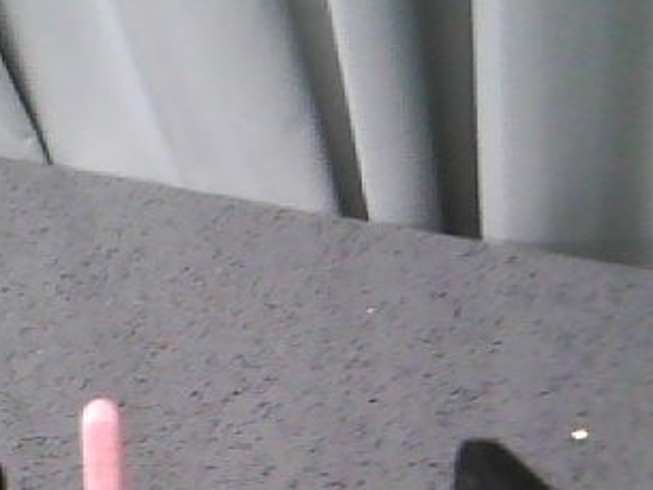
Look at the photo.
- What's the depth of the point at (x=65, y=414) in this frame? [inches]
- Around 18.5 inches
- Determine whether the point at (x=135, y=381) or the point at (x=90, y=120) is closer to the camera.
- The point at (x=135, y=381)
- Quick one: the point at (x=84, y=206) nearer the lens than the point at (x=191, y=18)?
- No
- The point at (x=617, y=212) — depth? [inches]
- Around 20.5 inches
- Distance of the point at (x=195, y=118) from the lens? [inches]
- Around 21.5 inches
